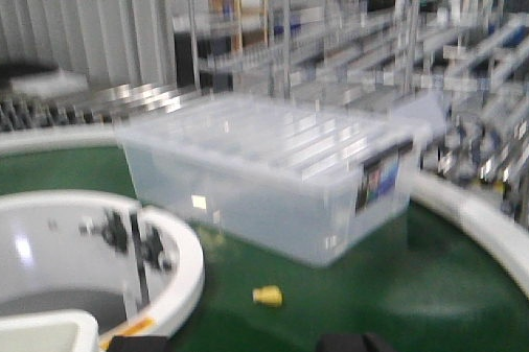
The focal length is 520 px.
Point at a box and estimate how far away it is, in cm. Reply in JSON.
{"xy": [299, 182], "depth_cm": 85.5}
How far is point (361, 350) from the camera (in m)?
0.111
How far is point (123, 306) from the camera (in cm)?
106.0
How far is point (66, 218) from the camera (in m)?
1.184
